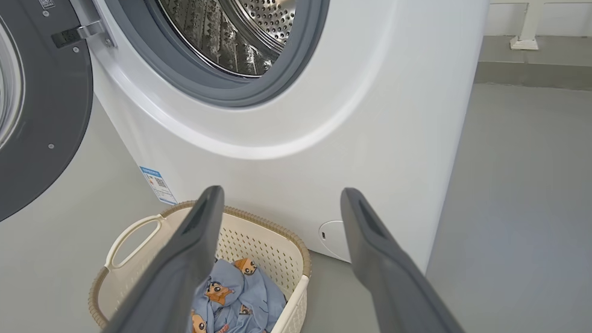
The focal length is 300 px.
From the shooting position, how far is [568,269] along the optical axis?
0.471 metres

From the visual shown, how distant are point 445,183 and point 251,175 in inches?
10.37

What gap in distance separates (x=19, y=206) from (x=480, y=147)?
2.886ft

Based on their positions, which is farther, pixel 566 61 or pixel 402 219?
pixel 566 61

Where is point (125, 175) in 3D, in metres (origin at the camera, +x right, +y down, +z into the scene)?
(-0.481, 0.028, 0.800)

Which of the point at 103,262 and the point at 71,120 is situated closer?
the point at 71,120

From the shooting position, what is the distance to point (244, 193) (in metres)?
0.502

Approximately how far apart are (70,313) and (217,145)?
1.378ft

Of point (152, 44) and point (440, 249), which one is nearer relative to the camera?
point (152, 44)

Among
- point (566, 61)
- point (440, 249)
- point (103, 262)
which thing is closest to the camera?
point (440, 249)

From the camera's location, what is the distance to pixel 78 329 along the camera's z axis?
48.8cm

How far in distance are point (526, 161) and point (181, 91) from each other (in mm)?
701

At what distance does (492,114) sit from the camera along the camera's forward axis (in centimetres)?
78.4

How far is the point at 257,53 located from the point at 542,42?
0.865 m

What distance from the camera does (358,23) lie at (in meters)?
0.267

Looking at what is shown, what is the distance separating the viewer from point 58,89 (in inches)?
14.85

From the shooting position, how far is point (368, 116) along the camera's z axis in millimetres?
309

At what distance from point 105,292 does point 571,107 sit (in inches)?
42.46

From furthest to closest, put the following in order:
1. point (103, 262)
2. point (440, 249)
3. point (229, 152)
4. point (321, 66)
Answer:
1. point (103, 262)
2. point (440, 249)
3. point (229, 152)
4. point (321, 66)

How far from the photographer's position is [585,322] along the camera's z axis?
16.33 inches

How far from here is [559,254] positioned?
491 mm

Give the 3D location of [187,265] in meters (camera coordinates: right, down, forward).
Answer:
(-0.027, 0.024, 0.072)

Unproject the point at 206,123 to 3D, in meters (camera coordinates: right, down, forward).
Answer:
(-0.140, -0.067, 0.451)
